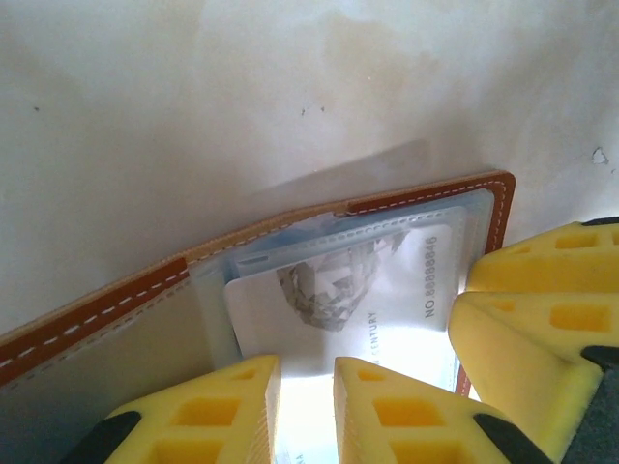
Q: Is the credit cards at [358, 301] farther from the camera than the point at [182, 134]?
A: Yes
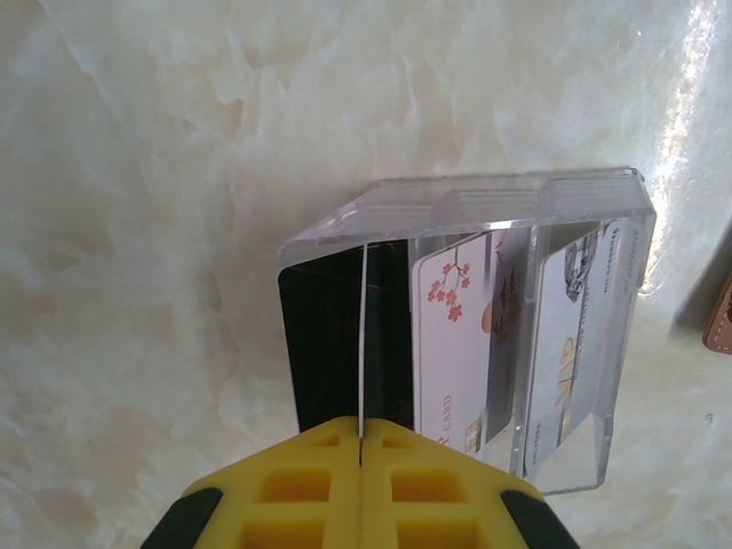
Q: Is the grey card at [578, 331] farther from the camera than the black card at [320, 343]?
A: Yes
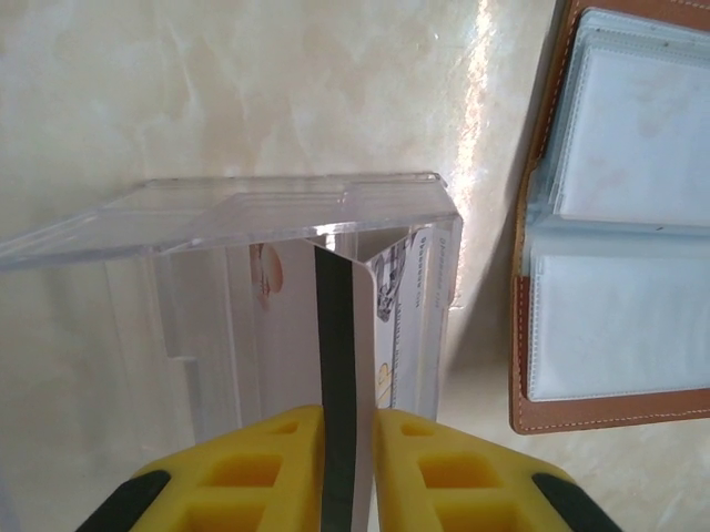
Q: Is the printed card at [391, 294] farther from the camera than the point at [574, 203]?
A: No
